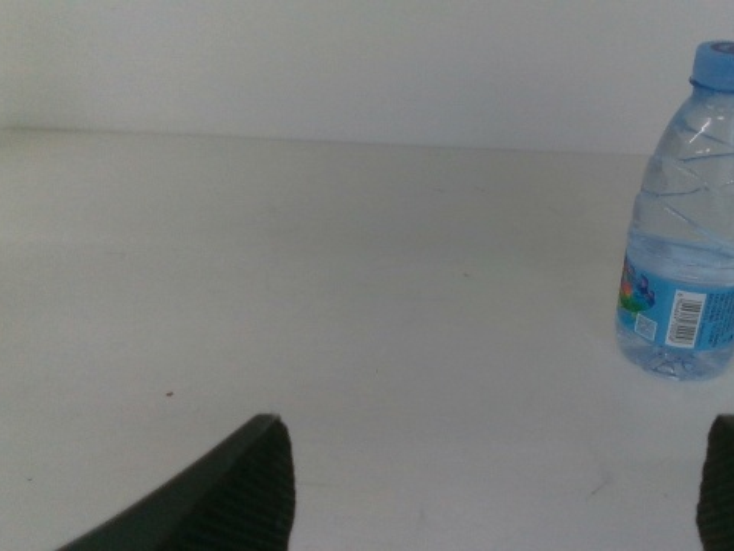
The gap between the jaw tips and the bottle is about 23.3 centimetres.
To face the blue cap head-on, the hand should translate 10.4 centimetres right and 5.2 centimetres up.
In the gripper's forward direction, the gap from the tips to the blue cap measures 20.2 centimetres.
